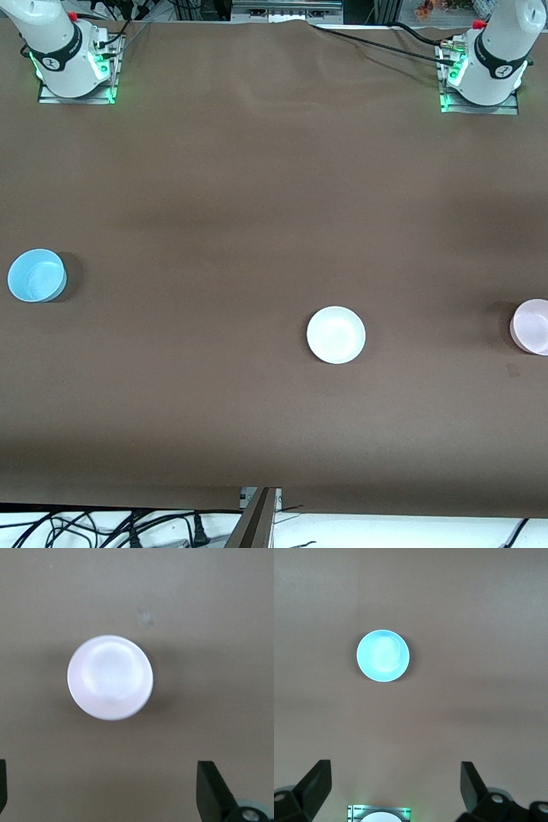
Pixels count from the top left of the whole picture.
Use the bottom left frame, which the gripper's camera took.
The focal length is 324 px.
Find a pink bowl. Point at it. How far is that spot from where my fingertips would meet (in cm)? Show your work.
Where the fingertips would meet: pixel (103, 767), depth ≈ 16.4 cm
Pink bowl: pixel (110, 676), depth ≈ 49.6 cm
Forward = object depth − fingertip depth = 49.6 − 16.4 = 33.2 cm
Right of the fingertips ≈ -1.0 cm
Down from the fingertips ≈ -1.4 cm
Straight-line distance = √(forward² + right² + down²) = √(33.2² + (-1.0)² + (-1.4)²) = 33.2 cm
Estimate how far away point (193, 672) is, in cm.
49.1
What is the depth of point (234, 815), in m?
0.105
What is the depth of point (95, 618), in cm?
48.8
